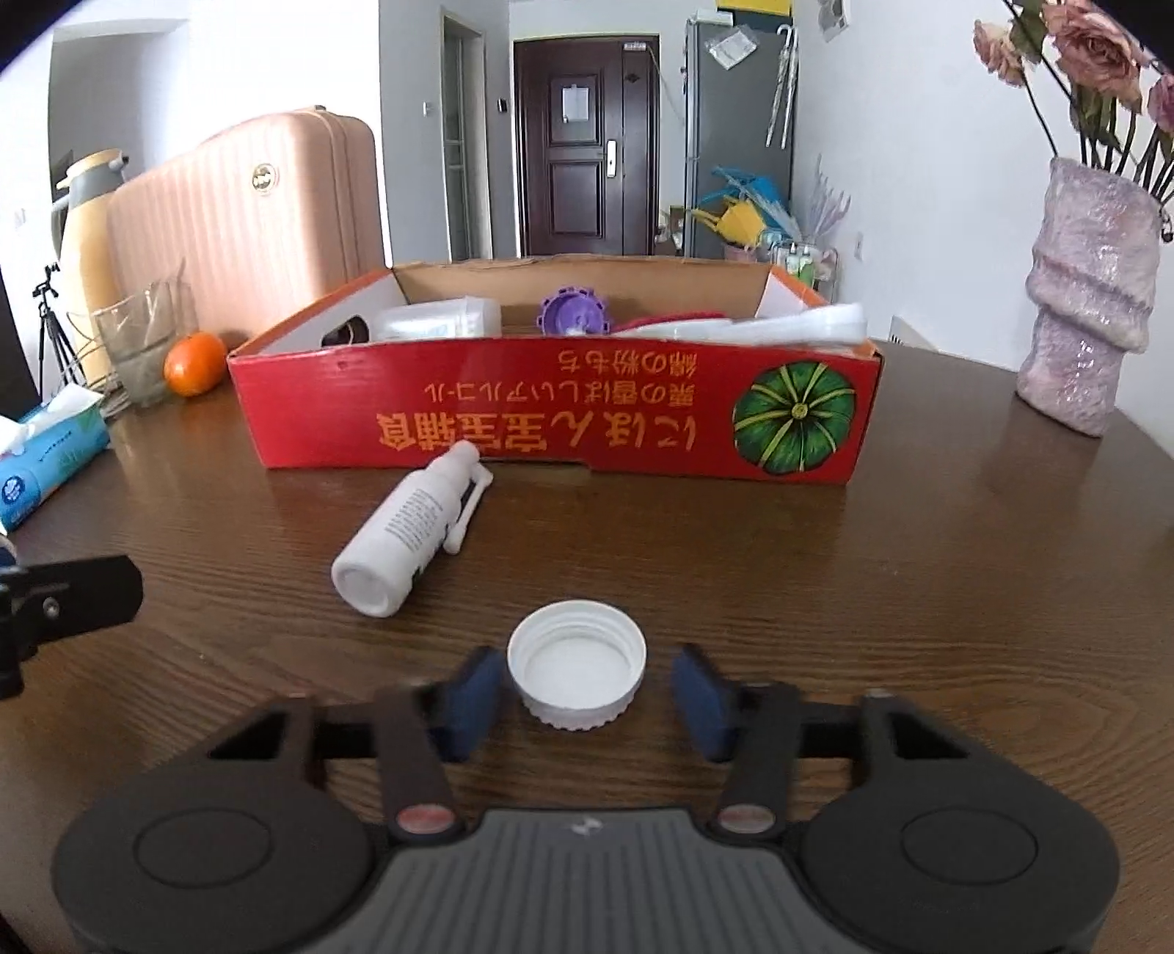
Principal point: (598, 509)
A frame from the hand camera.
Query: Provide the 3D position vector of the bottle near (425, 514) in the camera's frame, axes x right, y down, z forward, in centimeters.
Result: (-6.1, -0.6, 19.9)
